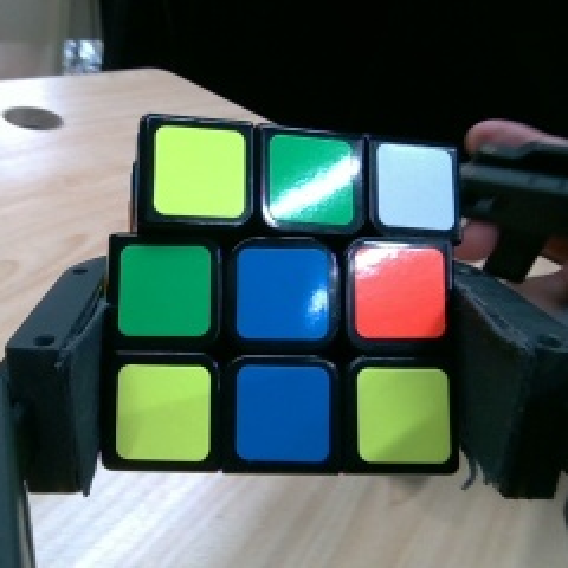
Depth reading at the cube at (285, 308), in millimeters? A rough figure will do.
The estimated depth of the cube at (285, 308) from the camera is 88 mm.

To pick up the cube at (285, 308), how wide is it across, in millimeters? A rough figure will do.
From the image, the width of the cube at (285, 308) is estimated at 60 mm.

